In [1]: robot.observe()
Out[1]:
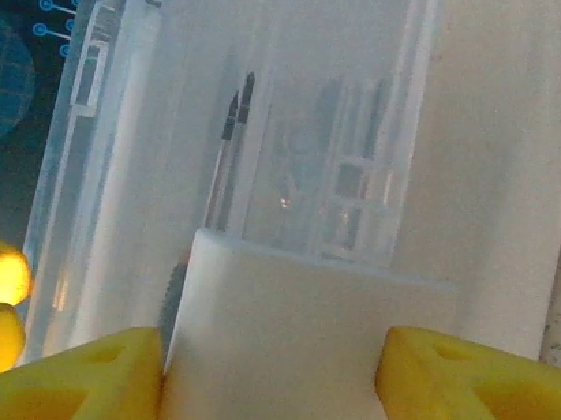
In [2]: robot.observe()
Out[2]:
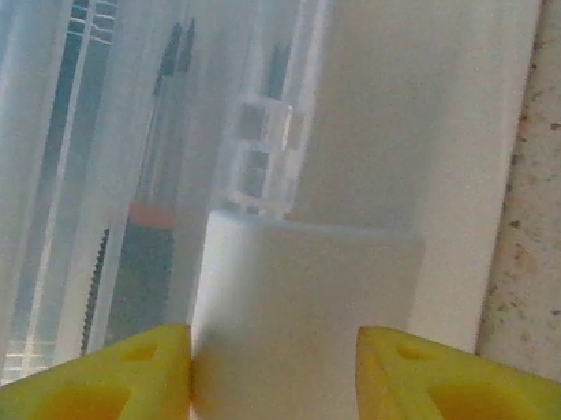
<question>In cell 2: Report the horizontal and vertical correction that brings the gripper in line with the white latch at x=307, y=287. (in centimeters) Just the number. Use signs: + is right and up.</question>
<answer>(0.5, 0.8)</answer>
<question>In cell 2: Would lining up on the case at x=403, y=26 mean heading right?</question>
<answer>Yes</answer>
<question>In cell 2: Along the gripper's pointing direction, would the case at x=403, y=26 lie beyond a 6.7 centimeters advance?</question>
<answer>No</answer>
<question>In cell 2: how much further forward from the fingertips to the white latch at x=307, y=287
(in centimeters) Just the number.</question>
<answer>0.8</answer>
